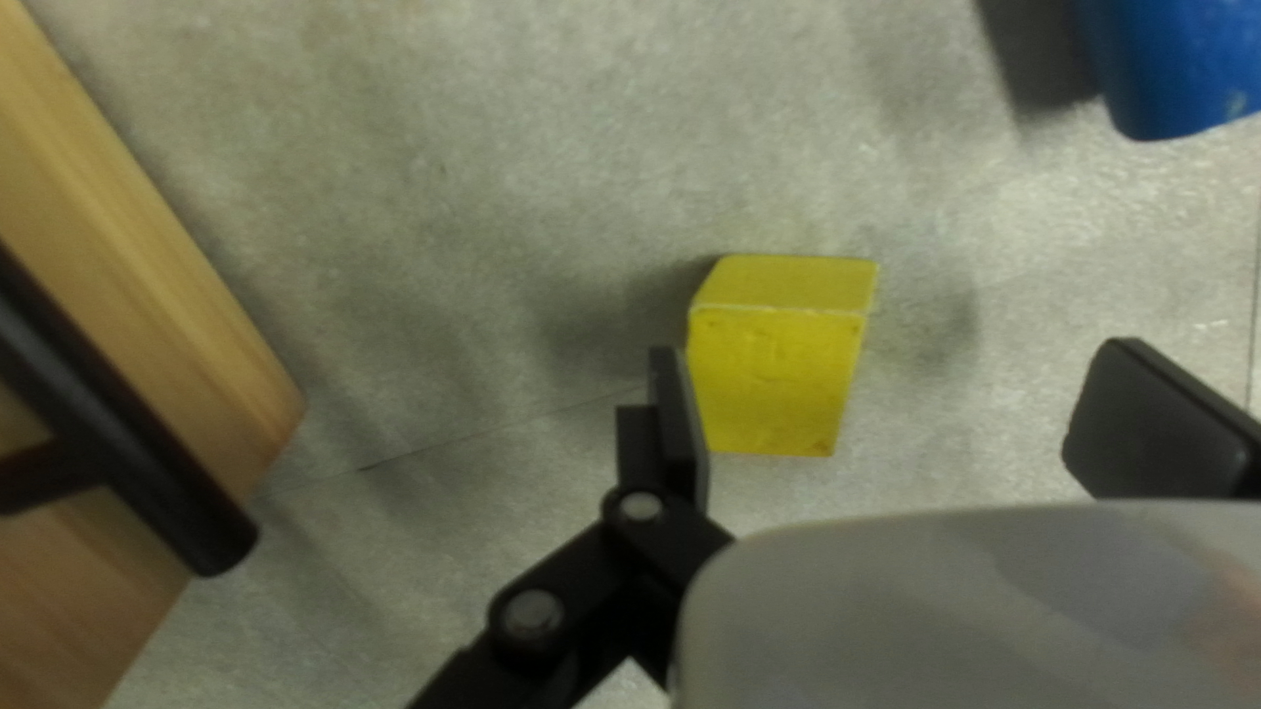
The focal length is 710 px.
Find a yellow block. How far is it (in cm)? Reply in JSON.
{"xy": [772, 381], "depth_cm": 15.5}
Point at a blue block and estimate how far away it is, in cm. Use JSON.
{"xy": [1175, 66], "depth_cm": 11.7}
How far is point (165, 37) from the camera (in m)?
0.150
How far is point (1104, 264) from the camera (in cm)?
16.6
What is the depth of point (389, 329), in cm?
18.6
